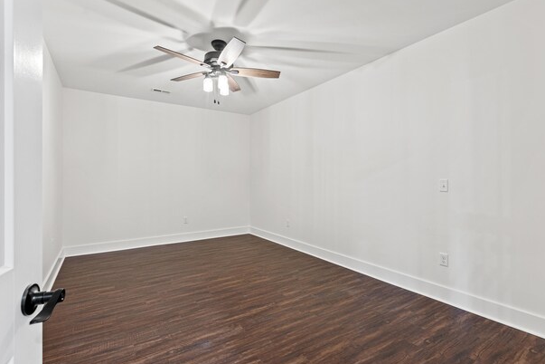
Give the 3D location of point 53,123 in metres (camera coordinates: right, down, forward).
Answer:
(-2.67, -0.71, 3.22)

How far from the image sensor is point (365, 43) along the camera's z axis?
2.84 m

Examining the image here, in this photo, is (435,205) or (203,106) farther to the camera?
(203,106)

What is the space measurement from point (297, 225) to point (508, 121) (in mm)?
2981

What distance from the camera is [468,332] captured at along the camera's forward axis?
82.7 inches

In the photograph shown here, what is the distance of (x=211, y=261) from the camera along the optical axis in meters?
3.80

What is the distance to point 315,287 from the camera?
9.61 feet

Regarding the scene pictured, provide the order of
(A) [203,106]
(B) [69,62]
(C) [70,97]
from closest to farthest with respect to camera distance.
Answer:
(B) [69,62]
(C) [70,97]
(A) [203,106]

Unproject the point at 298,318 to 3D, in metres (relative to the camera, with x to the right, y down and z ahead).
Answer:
(0.22, 1.16, 2.28)

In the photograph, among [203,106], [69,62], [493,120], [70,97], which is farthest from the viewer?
[203,106]

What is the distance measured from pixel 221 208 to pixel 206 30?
357cm

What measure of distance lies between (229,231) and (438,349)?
417cm

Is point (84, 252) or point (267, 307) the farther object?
point (84, 252)

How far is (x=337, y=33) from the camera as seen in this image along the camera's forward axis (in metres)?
2.64

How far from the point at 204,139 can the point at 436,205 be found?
13.3 ft

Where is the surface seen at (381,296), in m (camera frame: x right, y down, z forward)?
(1.11, 1.16, 2.74)

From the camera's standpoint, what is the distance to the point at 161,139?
480 centimetres

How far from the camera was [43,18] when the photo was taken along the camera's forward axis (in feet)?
7.49

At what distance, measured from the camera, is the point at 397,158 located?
3057 mm

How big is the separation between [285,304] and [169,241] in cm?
305

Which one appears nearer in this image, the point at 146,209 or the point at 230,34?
the point at 230,34

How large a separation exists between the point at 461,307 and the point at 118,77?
4764mm

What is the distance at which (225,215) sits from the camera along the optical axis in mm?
5524
